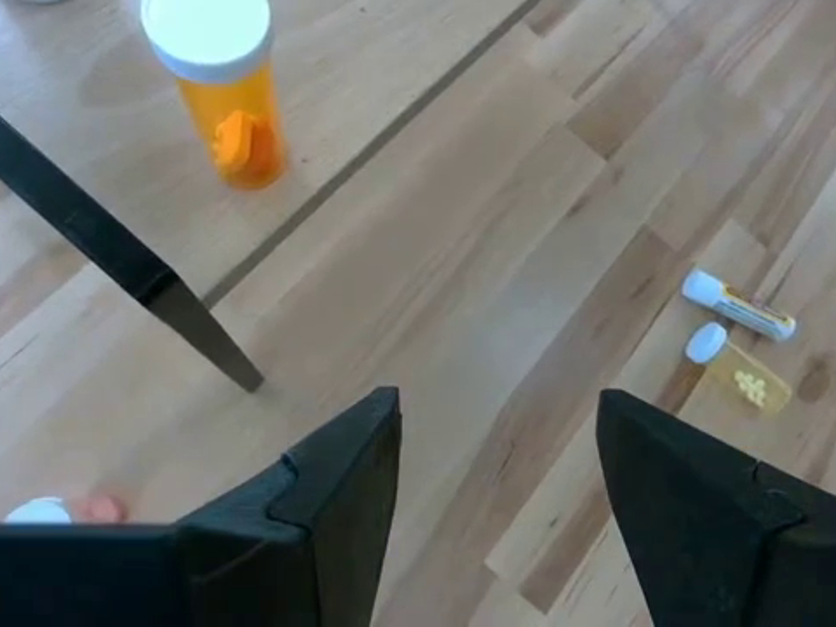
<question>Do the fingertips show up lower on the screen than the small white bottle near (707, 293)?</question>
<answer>Yes.</answer>
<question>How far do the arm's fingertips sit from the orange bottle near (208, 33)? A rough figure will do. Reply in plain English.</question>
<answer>The orange bottle near (208, 33) is located 4in from the end effector's fingertips.</answer>
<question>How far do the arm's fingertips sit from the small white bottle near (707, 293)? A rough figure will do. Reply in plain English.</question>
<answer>The small white bottle near (707, 293) is located 11in from the end effector's fingertips.</answer>
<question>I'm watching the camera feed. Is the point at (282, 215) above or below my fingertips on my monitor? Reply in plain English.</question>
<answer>The point at (282, 215) appears above the fingertips in the camera image.</answer>
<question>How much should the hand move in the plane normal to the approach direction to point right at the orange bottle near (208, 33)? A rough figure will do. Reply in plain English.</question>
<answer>Aligning the claw with the orange bottle near (208, 33) in the tool frame takes 2in left and 3in up.</answer>
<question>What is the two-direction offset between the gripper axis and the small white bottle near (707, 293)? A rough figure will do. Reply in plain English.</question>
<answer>The sideways and vertical offset from the gripper's axis to the small white bottle near (707, 293) is 6in right and 2in down.</answer>
